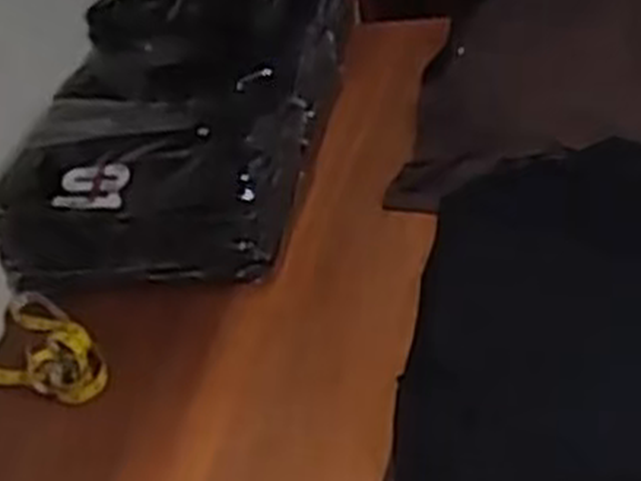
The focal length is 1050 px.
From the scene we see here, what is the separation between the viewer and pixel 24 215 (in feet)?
3.90

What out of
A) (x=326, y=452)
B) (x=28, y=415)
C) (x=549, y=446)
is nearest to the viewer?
(x=549, y=446)

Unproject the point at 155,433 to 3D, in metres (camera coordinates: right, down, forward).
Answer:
(-0.155, 0.188, 1.058)

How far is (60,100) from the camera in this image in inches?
55.04

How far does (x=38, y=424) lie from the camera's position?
113.2cm

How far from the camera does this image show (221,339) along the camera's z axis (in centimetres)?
115.5

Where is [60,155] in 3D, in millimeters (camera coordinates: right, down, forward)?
(-286, -93, 1294)

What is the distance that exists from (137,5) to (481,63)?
47.6 cm

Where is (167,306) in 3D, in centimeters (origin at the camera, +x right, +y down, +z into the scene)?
(-16.5, 7.6, 123.0)

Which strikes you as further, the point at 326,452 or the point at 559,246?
the point at 559,246

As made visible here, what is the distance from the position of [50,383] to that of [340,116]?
1.870ft

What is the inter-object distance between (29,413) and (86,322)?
0.12 m

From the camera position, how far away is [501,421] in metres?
0.85

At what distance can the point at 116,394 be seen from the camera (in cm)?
112.9

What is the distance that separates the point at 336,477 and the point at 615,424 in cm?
27.5

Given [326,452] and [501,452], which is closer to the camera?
[501,452]

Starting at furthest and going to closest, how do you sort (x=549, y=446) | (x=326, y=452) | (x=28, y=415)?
(x=28, y=415), (x=326, y=452), (x=549, y=446)

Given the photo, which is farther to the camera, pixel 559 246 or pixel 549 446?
pixel 559 246

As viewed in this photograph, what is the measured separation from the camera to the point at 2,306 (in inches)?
50.30

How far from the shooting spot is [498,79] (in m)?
1.55

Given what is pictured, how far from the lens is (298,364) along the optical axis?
1.11m

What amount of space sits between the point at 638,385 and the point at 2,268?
74.7 cm

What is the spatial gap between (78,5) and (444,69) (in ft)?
1.61
